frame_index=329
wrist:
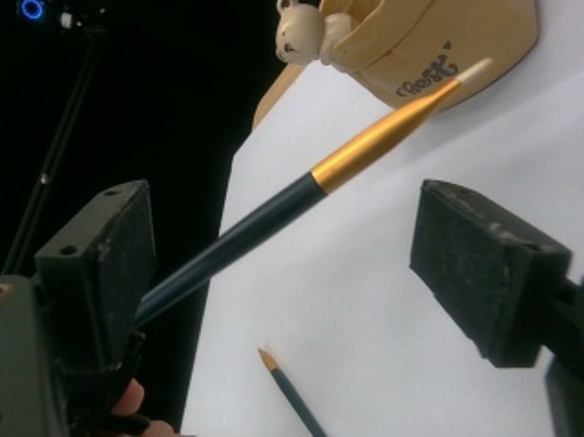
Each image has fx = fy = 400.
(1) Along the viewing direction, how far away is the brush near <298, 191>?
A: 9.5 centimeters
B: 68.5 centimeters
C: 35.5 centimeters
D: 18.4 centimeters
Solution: A
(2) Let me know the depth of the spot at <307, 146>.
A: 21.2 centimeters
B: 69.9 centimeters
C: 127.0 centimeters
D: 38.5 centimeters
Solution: D
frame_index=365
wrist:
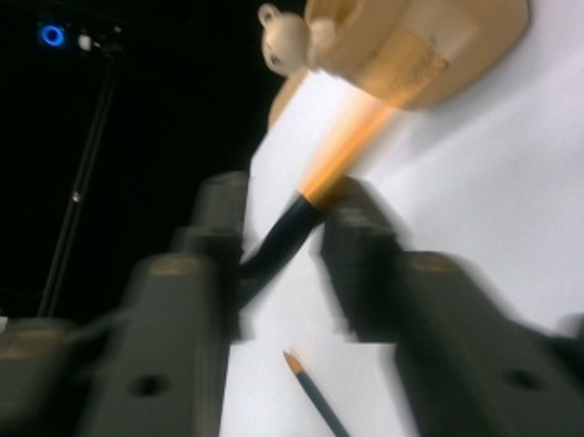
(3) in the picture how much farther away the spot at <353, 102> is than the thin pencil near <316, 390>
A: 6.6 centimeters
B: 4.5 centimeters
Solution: B
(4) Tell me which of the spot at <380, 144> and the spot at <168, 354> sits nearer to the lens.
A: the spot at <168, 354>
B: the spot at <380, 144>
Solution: A
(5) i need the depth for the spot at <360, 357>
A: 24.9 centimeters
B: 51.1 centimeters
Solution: A
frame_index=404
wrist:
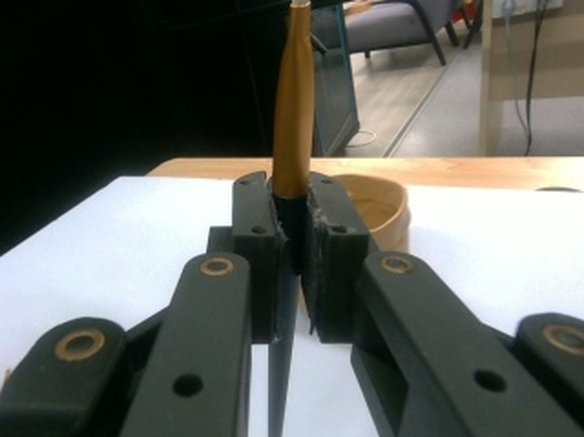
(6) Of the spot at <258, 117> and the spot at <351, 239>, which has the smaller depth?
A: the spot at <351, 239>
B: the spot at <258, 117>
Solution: A
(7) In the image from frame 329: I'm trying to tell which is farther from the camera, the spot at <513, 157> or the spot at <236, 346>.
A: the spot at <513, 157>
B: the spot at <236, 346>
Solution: B
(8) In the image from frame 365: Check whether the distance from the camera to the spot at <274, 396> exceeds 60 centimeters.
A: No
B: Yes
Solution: A
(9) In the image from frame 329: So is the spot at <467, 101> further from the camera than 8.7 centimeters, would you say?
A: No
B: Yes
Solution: B
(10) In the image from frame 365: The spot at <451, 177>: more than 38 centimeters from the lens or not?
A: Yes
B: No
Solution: B
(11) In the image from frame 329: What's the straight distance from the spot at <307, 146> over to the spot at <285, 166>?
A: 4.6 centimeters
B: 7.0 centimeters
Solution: A
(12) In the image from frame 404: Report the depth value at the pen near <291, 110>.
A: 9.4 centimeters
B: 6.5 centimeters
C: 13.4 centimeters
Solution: A
